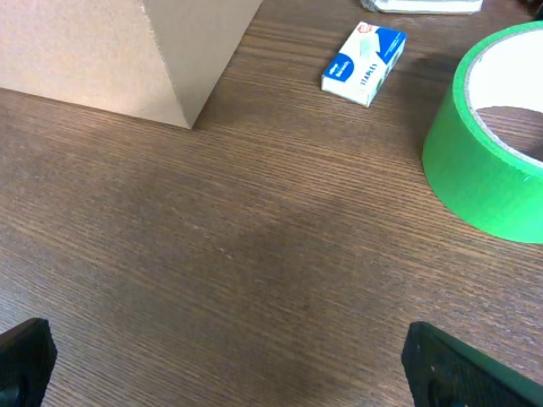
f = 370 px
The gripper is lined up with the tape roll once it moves five inches to the right and zero inches up.
